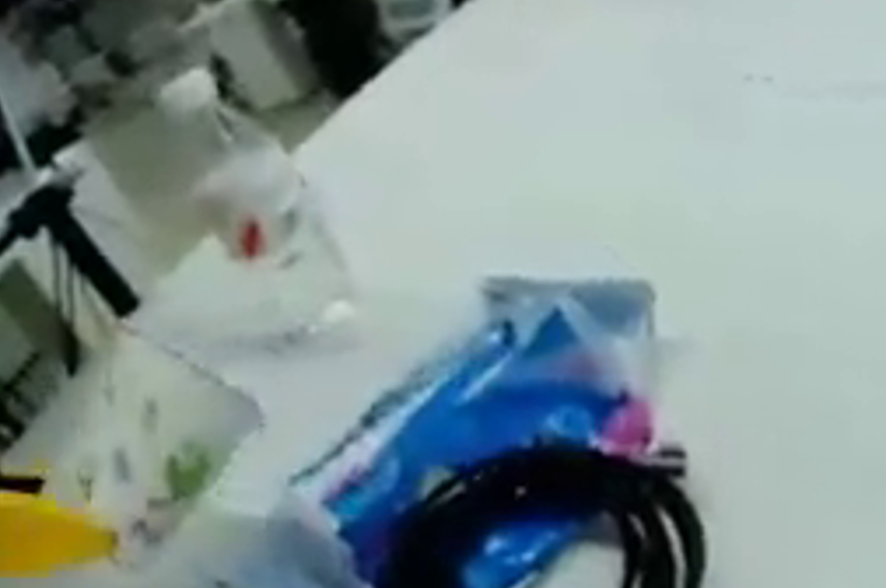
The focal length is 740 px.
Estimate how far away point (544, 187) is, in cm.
47.5
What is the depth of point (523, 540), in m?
0.262
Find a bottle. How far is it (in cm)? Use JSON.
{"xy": [257, 208], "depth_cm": 41.5}
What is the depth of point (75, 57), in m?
4.338
